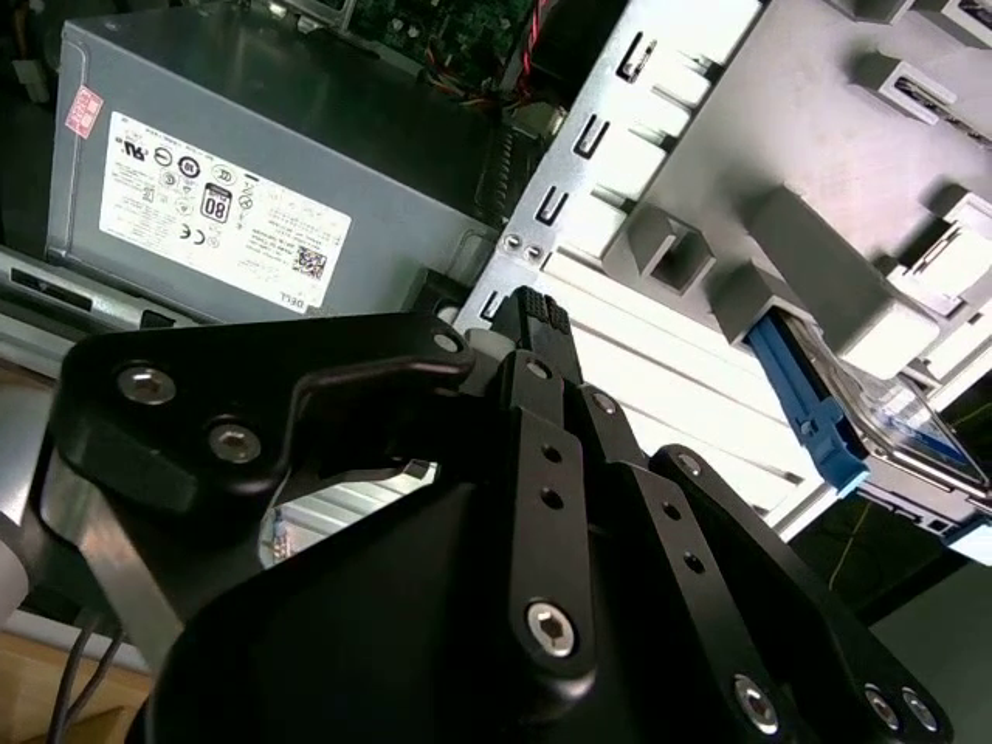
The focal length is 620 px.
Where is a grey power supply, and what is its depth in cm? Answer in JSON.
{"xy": [234, 186], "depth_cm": 19.6}
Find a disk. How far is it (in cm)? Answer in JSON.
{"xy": [814, 420], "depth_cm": 27.3}
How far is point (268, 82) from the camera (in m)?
0.21
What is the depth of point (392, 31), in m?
0.29
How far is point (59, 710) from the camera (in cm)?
55.4
